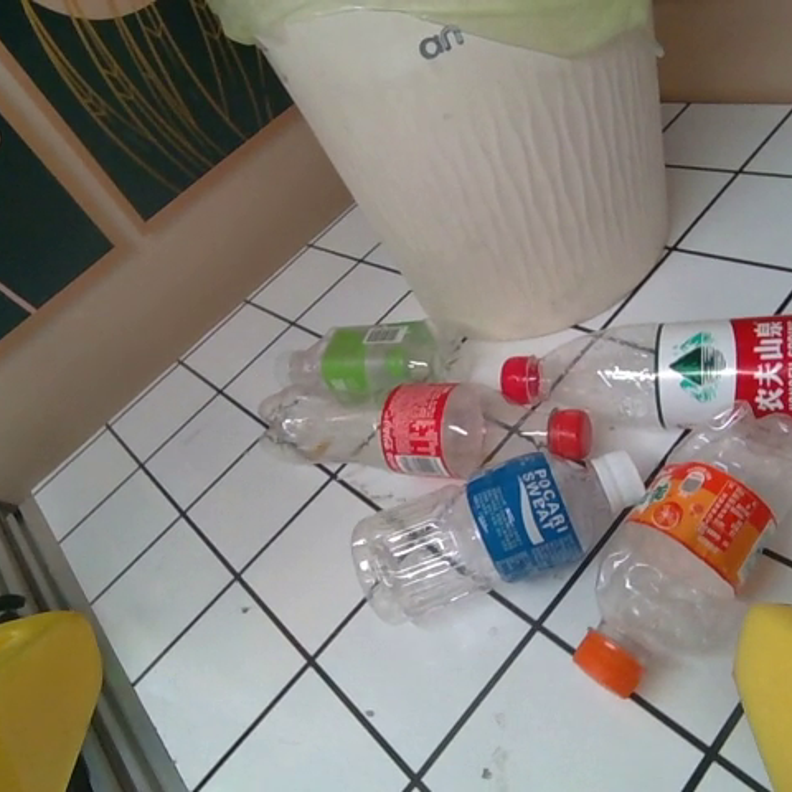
In this image, the bottle at (530, 515) sits on the gripper's right.
In the pointing direction, the distance still to close between the jaws and the bottle at (530, 515) is 20.4 cm.
